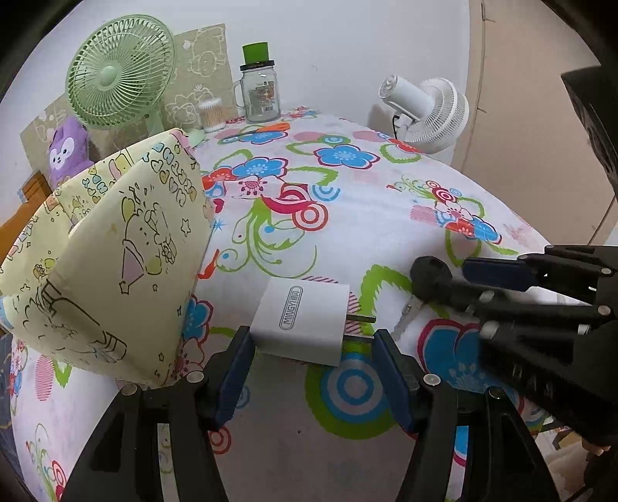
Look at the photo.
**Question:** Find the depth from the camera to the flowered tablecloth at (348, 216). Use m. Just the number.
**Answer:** 0.196

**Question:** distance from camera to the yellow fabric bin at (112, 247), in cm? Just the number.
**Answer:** 7.4

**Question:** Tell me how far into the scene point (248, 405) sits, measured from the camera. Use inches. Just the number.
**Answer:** 4.2

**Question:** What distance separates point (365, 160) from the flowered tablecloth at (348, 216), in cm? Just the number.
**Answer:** 12.2

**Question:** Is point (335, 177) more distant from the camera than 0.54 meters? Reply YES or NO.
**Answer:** NO

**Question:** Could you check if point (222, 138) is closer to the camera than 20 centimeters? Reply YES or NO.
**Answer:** NO

